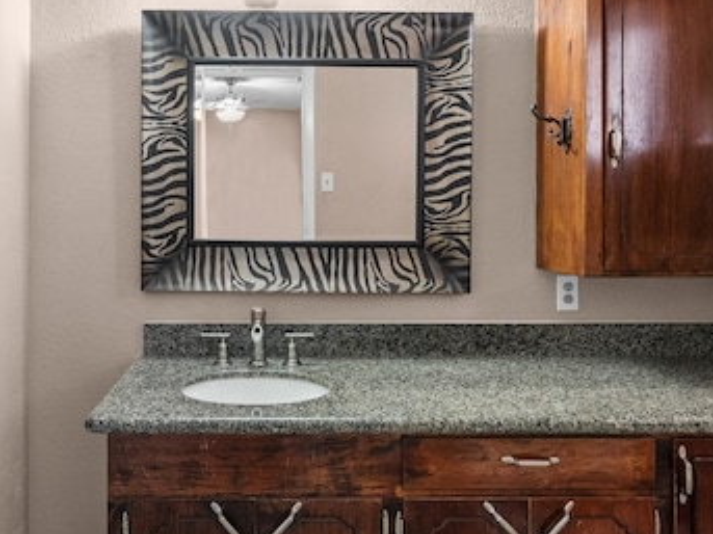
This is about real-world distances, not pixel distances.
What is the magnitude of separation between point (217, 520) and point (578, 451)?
0.84m

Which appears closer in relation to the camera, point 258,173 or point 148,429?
point 148,429

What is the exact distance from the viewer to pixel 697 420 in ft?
6.14

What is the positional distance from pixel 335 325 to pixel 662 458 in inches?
38.5

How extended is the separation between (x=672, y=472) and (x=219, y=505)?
1038 mm

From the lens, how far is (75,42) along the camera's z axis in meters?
2.33

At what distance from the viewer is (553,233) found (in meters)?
2.39

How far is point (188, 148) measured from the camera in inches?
93.1

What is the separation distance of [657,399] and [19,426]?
1805 mm

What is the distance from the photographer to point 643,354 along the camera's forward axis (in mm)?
2561

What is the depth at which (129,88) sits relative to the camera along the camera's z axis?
236 centimetres

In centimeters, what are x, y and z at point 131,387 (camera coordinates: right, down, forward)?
(-60, 32, 201)

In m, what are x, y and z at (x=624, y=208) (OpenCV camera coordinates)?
(0.70, -0.16, 2.14)

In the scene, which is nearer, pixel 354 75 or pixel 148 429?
pixel 148 429

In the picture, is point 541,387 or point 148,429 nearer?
point 148,429

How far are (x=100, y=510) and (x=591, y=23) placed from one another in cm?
205

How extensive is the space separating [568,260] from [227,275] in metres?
1.01

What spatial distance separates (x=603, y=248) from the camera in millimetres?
2150

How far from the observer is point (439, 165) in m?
2.46

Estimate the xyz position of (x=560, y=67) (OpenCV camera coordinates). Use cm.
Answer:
(58, -58, 227)

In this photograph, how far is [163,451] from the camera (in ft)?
5.75
